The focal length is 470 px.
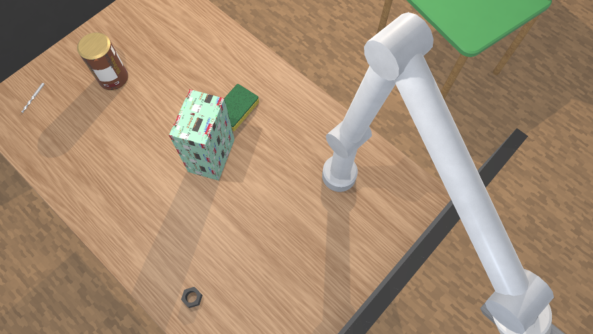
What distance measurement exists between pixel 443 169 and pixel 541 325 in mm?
261

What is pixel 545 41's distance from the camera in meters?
2.16

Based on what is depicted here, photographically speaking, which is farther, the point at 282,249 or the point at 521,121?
the point at 521,121

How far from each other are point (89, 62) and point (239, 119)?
320 mm

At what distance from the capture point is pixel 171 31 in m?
1.12

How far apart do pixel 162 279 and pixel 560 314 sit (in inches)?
57.81

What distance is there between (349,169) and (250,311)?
1.052 ft

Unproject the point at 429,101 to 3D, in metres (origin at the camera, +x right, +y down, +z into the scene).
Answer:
(0.149, -0.073, 0.530)

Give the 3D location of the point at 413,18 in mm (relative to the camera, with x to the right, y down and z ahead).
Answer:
(130, -165, 526)

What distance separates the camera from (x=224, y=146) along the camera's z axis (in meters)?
0.94

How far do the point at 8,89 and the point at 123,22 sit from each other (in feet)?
0.96

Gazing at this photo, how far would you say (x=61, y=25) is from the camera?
4.746ft

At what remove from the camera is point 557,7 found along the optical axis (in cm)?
224.0

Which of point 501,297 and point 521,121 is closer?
point 501,297

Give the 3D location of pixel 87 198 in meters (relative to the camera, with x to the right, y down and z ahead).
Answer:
(-0.420, 0.063, 0.953)

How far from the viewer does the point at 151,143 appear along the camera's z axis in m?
1.00

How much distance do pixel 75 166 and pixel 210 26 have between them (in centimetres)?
43.9

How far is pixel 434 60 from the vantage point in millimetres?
2115

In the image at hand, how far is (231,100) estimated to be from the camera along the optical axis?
101.7 centimetres

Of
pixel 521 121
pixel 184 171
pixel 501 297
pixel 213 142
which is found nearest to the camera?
pixel 501 297

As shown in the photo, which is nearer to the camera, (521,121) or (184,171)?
(184,171)

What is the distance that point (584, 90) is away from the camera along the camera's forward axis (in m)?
2.06

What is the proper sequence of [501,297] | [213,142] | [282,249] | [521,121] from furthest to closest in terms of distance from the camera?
[521,121] → [282,249] → [213,142] → [501,297]
